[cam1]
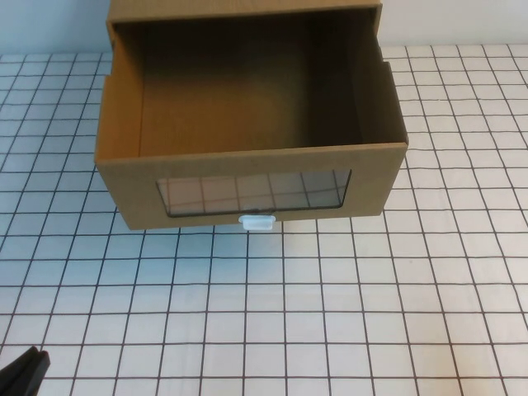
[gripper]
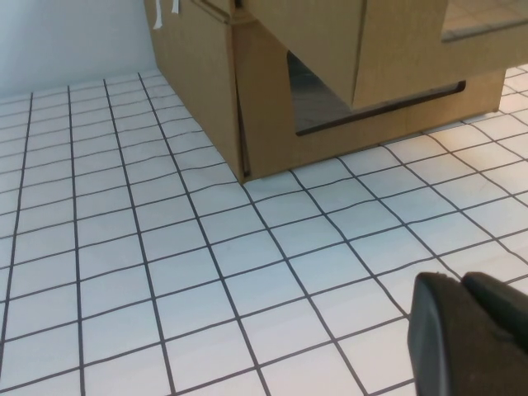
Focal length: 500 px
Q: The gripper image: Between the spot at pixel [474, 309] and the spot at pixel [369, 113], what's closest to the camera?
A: the spot at pixel [474, 309]
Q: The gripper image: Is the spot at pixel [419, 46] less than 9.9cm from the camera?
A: no
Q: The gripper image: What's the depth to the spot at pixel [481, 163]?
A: 37.6cm
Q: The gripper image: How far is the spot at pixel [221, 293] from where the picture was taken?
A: 28.8cm
